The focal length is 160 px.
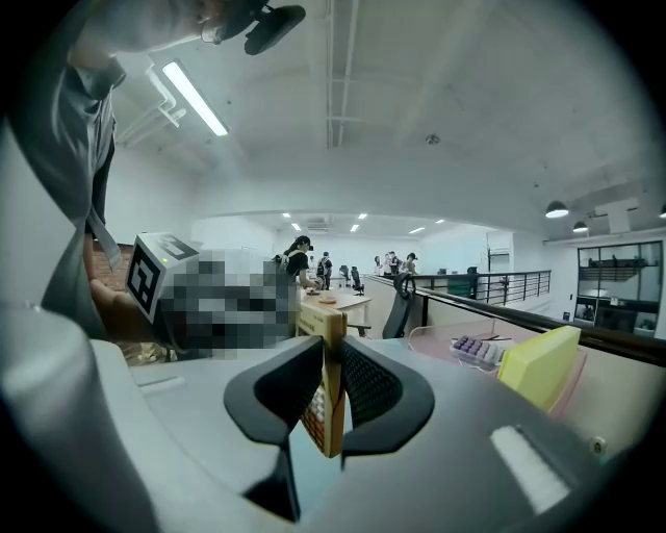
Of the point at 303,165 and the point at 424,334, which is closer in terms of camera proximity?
the point at 424,334

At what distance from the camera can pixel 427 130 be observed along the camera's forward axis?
1930 mm

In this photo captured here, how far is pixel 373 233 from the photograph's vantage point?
17.778 ft

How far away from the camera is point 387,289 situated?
1657 mm

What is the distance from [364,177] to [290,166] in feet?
4.507

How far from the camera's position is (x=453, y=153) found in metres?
2.505

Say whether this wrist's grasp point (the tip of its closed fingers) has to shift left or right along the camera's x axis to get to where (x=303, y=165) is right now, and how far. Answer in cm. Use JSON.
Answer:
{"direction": "left", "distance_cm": 57.4}

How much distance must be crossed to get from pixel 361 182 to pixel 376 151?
734 mm

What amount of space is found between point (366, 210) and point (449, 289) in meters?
2.455

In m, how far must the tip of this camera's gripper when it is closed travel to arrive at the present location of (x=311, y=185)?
2.890

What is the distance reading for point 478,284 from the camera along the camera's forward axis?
296.2 cm

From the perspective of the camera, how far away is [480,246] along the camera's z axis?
13.366 ft

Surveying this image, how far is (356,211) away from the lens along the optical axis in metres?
2.665

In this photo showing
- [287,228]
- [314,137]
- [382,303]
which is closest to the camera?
[382,303]

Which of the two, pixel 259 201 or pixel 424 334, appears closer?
pixel 424 334

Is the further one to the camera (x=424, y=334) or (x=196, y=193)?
(x=196, y=193)

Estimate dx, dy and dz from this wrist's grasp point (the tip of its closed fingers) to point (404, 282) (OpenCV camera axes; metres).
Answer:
(0.480, 0.102, 0.908)

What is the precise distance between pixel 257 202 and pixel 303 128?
1523 millimetres

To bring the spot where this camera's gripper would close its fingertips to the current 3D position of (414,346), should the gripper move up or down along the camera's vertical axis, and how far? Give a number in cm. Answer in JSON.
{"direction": "down", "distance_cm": 17.4}

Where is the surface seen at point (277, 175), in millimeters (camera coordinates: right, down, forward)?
(-1063, -1559, 2589)

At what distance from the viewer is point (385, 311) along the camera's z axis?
1.681 meters

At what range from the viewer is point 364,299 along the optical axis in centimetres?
203.5

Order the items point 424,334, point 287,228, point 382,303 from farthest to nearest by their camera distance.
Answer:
1. point 287,228
2. point 382,303
3. point 424,334

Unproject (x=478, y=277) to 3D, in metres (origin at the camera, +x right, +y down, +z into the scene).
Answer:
(3.373, 0.412, 2.927)

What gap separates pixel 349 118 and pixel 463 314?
2.330m

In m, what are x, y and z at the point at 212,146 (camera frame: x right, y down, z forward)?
(-2.314, -2.155, 2.117)

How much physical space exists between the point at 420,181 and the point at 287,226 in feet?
13.870
